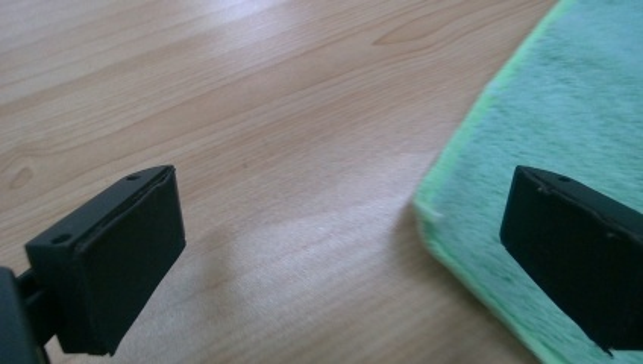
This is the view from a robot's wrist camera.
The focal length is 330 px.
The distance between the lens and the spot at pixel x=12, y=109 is 0.14 m.
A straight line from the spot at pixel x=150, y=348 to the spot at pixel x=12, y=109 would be 0.12 m long.
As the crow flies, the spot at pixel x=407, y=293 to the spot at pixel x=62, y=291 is 0.09 m.
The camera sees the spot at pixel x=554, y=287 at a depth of 0.07 m.
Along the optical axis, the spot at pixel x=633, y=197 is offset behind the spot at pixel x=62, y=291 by 0.07 m.
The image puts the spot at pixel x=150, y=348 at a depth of 0.10 m.
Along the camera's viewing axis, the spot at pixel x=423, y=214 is 0.12 m out.
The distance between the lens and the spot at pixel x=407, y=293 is 0.11 m.
